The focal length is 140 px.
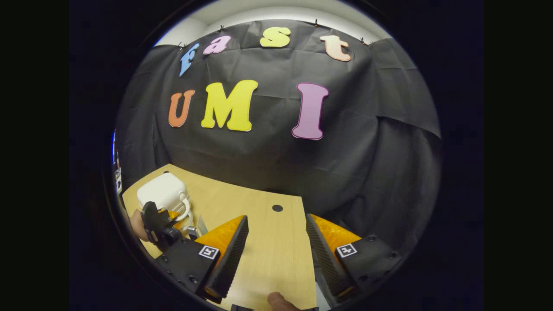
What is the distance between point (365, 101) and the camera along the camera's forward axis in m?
0.603

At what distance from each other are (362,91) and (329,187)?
27.15 inches

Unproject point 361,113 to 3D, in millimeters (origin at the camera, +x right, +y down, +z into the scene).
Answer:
(494, -346, 629)

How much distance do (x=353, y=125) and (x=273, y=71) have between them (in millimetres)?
545

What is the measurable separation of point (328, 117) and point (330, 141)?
0.476 feet

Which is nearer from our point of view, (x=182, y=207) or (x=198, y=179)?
(x=182, y=207)

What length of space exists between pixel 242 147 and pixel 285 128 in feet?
0.811

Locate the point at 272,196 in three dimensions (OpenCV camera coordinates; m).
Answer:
(-0.004, 0.183, 0.793)

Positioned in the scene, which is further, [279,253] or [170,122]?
[170,122]

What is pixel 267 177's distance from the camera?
0.793 m

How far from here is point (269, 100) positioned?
2.067 ft

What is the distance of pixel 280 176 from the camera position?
30.84 inches

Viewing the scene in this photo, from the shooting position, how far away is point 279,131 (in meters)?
0.669

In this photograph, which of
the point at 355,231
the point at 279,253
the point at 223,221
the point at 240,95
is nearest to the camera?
the point at 279,253

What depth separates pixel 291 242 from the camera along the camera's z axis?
0.482 meters

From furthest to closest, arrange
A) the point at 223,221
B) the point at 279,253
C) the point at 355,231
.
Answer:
the point at 355,231 → the point at 223,221 → the point at 279,253

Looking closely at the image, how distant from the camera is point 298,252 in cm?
43.4

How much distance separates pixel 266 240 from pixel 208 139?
66.9 cm

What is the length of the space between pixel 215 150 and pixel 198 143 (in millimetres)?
144

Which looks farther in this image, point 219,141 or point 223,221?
point 219,141

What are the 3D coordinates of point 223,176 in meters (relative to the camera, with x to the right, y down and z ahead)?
(-0.308, 0.057, 0.837)

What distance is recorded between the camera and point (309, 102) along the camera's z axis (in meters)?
0.615

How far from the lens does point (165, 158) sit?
0.907m
